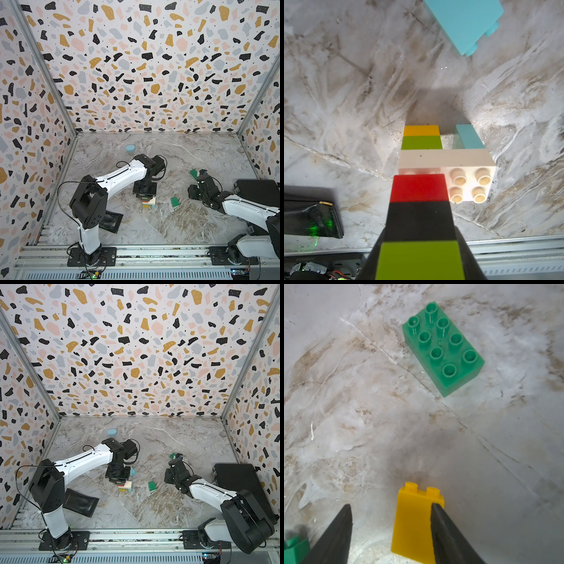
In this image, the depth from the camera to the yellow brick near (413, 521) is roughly 10.8 centimeters.
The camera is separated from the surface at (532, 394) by 13.3 centimeters.
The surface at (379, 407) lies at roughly 13.8 centimeters from the camera.
